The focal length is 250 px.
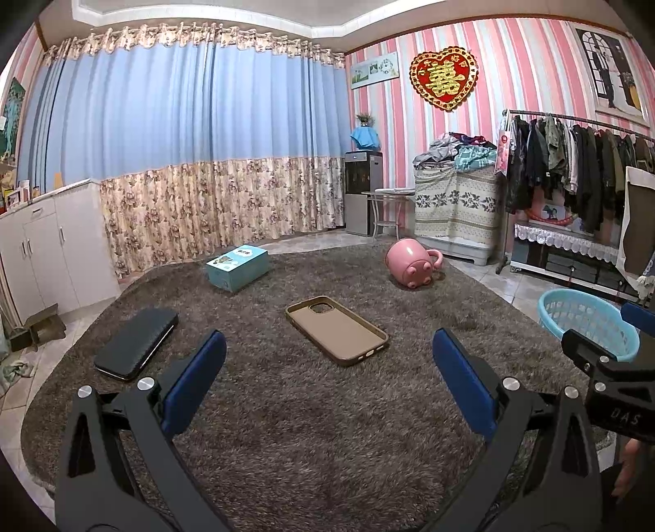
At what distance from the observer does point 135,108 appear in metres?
1.478

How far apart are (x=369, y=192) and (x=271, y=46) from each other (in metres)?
2.168

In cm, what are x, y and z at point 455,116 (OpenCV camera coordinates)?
(131.8, -148.3, 206.6)

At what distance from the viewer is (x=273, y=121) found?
242.9 centimetres

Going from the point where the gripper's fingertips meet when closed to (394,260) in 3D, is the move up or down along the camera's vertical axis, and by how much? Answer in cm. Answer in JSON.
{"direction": "up", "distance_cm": 3.5}

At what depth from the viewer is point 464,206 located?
186.1 cm

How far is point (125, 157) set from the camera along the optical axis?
157.0cm

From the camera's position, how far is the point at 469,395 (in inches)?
2.73

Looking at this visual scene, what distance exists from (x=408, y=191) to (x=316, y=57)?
214.6 centimetres

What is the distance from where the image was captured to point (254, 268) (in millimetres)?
476

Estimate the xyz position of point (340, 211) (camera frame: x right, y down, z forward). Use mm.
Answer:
(169, -639, 3262)

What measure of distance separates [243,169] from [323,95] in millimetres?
1438

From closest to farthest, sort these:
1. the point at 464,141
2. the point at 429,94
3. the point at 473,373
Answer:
the point at 473,373 → the point at 464,141 → the point at 429,94

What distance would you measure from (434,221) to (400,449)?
2.211 meters

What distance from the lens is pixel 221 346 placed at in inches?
3.82

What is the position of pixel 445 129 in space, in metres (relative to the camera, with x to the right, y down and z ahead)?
(1.236, -1.374, 2.195)

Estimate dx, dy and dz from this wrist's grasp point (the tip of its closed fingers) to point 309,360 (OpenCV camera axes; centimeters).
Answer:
(-2.0, 7.8, 13.9)

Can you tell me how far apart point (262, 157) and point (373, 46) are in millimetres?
2166

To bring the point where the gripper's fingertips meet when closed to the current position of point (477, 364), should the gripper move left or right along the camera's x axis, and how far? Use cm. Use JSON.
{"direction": "right", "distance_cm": 5.5}

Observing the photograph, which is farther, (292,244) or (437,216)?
(292,244)

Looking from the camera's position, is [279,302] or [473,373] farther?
[279,302]

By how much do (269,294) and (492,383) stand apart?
0.403 m

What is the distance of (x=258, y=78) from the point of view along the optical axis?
7.093ft

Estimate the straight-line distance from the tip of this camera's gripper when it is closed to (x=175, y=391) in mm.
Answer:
84

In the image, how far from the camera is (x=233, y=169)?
2324 millimetres

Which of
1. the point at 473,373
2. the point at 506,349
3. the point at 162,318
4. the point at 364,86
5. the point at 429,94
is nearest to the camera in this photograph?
the point at 473,373

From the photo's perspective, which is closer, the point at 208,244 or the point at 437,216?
the point at 437,216
